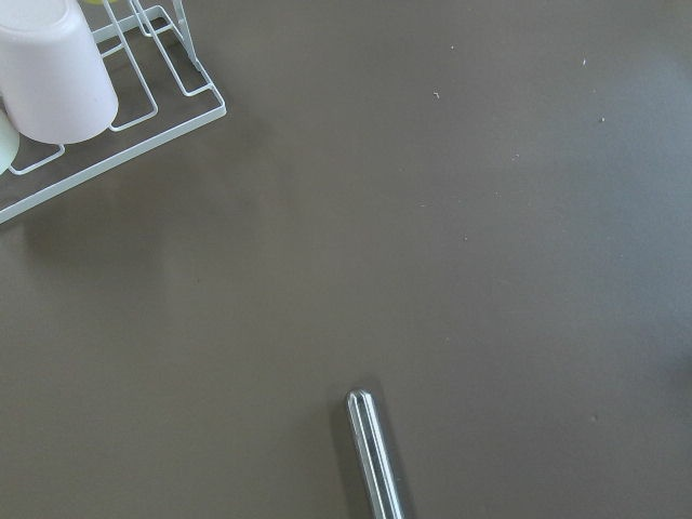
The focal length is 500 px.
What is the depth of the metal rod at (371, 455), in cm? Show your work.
Real size ≈ 2.1 cm
Edge pixels: (360, 459), (386, 452)
Size in pixels = √((386 - 360)² + (459 - 452)²) = 27 px
Depth = focal length × real size / size in pixels = 500 × 2.1 / 27 = 38.9 cm
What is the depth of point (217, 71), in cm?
48.7
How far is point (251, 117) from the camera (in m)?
0.48
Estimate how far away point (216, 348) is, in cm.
41.1
